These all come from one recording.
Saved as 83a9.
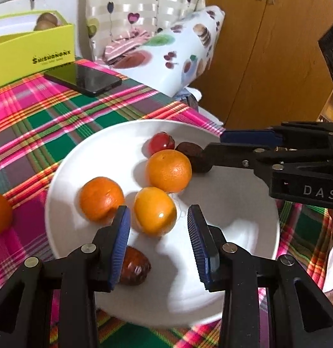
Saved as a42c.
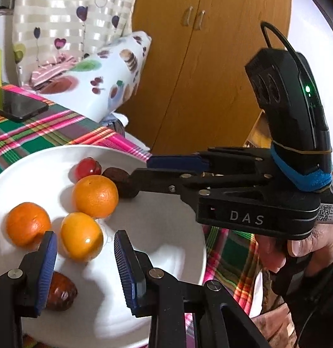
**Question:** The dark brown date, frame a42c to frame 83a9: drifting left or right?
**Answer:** right

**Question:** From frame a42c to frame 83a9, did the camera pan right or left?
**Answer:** left

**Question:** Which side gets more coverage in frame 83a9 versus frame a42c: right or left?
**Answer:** left

